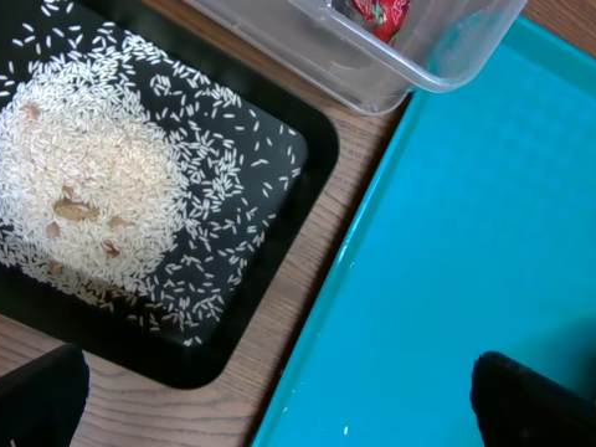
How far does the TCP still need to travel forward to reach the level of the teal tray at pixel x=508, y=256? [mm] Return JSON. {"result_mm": 190}
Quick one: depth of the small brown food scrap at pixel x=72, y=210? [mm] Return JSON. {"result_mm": 252}
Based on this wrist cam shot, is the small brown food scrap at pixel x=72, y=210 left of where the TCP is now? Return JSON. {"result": true}
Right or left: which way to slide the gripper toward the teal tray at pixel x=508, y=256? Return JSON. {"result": "right"}
